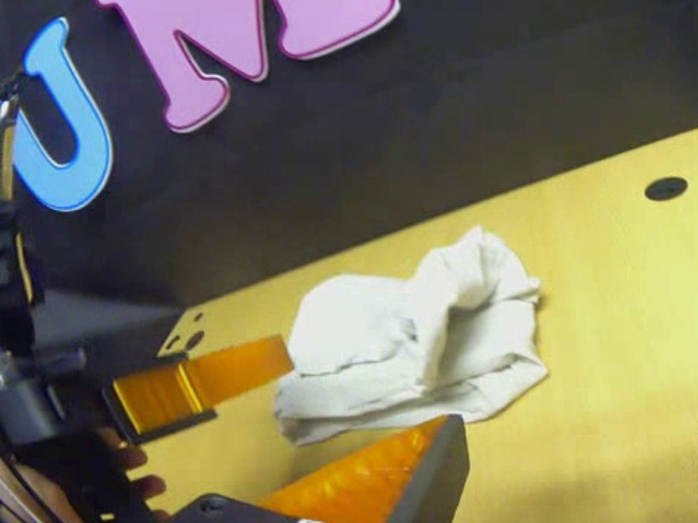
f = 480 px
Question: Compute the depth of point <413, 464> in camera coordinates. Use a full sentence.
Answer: From the lens, point <413, 464> is about 12.8 cm away.

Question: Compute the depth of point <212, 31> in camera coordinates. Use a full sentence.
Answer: From the lens, point <212, 31> is about 52.2 cm away.

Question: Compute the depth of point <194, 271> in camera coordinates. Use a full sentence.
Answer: From the lens, point <194, 271> is about 89.1 cm away.

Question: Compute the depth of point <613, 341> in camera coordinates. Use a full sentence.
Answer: From the lens, point <613, 341> is about 35.3 cm away.

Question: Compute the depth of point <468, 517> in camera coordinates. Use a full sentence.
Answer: From the lens, point <468, 517> is about 31.1 cm away.

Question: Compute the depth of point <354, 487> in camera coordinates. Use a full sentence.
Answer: From the lens, point <354, 487> is about 11.8 cm away.

